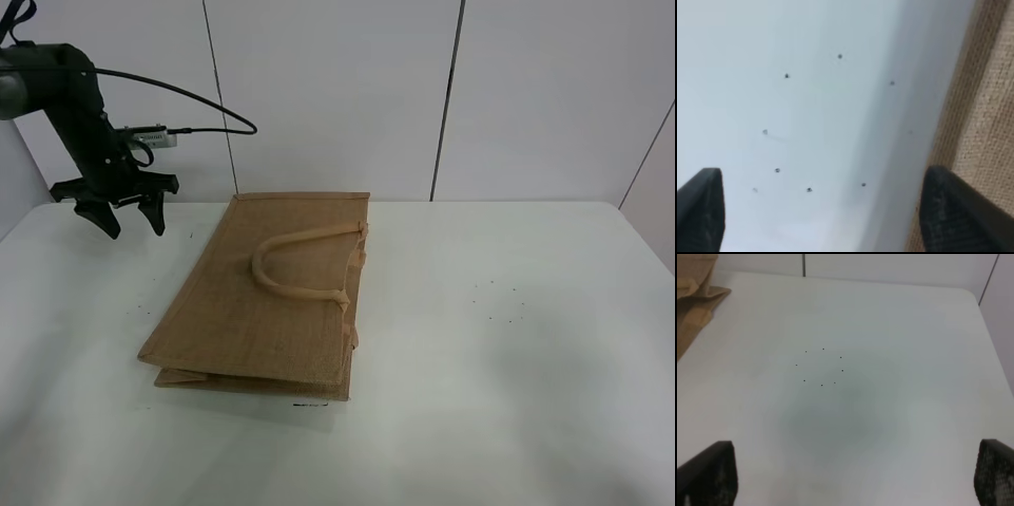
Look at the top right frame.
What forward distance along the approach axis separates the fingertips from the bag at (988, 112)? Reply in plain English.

Ignoring sideways offset, the bag at (988, 112) is ahead of the fingertips along the gripper's axis by 2.8 in.

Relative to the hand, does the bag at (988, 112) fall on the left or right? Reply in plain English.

Relative to my fingers, the bag at (988, 112) is on my right.

